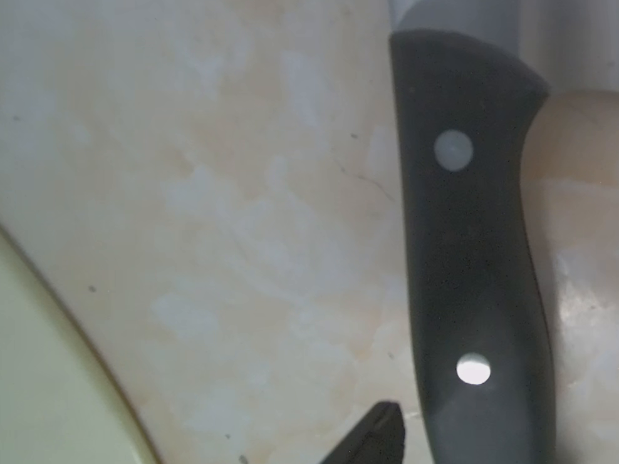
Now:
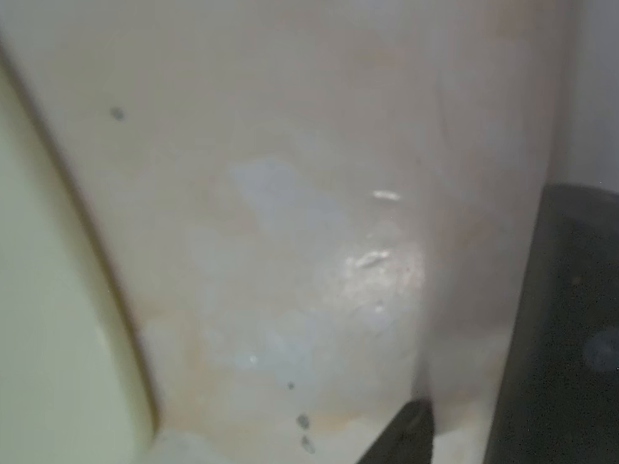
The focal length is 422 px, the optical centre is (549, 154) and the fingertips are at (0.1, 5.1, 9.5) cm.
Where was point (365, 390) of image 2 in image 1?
[270, 431]
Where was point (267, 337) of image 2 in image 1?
[204, 403]
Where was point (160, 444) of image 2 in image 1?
out of view
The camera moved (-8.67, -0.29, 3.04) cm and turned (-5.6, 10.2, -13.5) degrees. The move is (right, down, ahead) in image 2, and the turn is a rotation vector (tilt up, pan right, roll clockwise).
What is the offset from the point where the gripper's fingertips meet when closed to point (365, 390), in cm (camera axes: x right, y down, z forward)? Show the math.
In image 1: (270, 431)
Lens distortion: small
With the camera's turn undone = (270, 431) rotated by (5.6, -10.2, 13.5) degrees = (104, 327)
Parallax in x = 104 - 365 = -261 px
Pixels from centre = 104 - 549 = -445 px
Depth = (focal length × move right - pixels from centre × move ahead) / parallax = (422 × (-8.67) - (-445) × 3.04) / (-261) = (-3658.74 - (-1352.8)) / (-261) = -2305.94 / (-261) = 8.8 cm
Right of the camera ≈ -3.9 cm
Down from the camera ≈ 4.6 cm
From the fingertips = (right, down, depth) - fingertips = (-3.9, 4.6, 8.8) - (0.1, 5.1, 9.5) = (-4.0, -0.5, -0.7) cm
Between the fingers? maybe
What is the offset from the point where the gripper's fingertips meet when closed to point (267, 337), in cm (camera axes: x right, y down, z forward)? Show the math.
In image 1: (204, 403)
Lens distortion: small
With the camera's turn undone = (204, 403) rotated by (5.6, -10.2, 13.5) degrees = (22, 285)
Parallax in x = 22 - 267 = -245 px
Pixels from centre = 22 - 549 = -527 px
Depth = (focal length × move right - pixels from centre × move ahead) / parallax = (422 × (-8.67) - (-527) × 3.04) / (-245) = (-3658.74 - (-1602.08)) / (-245) = -2056.66 / (-245) = 8.4 cm
Right of the camera ≈ -5.6 cm
Down from the camera ≈ 3.4 cm
From the fingertips = (right, down, depth) - fingertips = (-5.6, 3.4, 8.4) - (0.1, 5.1, 9.5) = (-5.7, -1.7, -1.1) cm
Between the fingers? no
